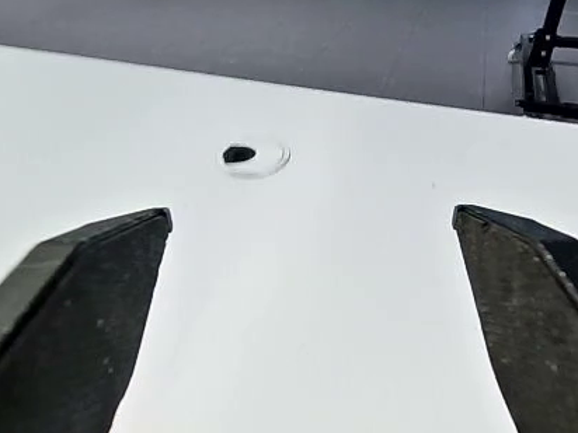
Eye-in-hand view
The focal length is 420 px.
- far object pixel (453, 140) vs pixel (251, 335): pixel (453, 140)
- depth excess of pixel (397, 161) over pixel (420, 383): 137 mm
- sensor-to-pixel (271, 173) distance: 332 mm
- real distance pixel (453, 140) to pixel (498, 133): 42 mm
- pixel (319, 168) distance to camera: 334 mm
